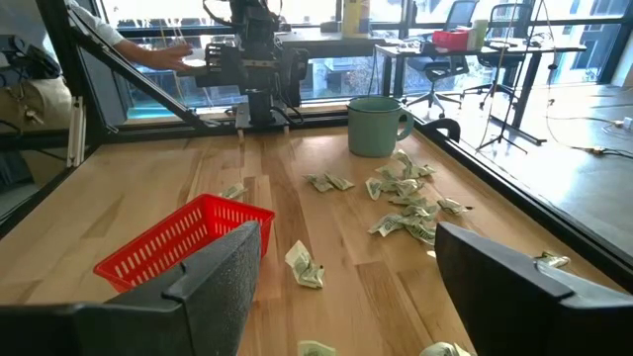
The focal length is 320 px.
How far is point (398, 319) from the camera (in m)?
0.320
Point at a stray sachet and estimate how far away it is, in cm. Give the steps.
Pixel: (309, 272)
Opposite edges: (289, 250), (321, 287)
Size in pixels = sqrt((321 - 289)**2 + (287 - 250)**2) = 49 px
Physical size ~ 5.4 cm
Depth = focal length * physical size / size in pixels = 320 * 5.4 / 49 = 35.3 cm
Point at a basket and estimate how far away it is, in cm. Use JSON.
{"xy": [212, 214], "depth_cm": 41.8}
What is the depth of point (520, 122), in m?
3.119
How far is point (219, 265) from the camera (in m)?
0.074
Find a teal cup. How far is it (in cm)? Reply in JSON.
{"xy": [377, 112], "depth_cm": 60.1}
